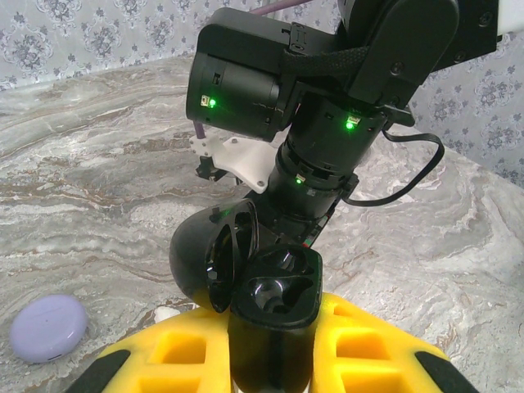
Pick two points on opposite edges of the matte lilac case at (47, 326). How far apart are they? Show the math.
Actual size ~ 4.8 cm
Endpoints: (37, 299), (59, 356)
Size in pixels = sqrt((59 - 37)**2 + (356 - 299)**2) = 61 px
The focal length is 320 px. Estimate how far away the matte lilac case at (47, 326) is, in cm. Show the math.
Depth = focal length * actual size / size in pixels = 320 * 4.8 / 61 = 25.2 cm
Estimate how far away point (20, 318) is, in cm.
23.6
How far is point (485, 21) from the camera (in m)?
0.148
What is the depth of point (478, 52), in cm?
15.9
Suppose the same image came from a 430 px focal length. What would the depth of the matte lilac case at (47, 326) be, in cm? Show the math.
Depth = focal length * actual size / size in pixels = 430 * 4.8 / 61 = 33.8 cm
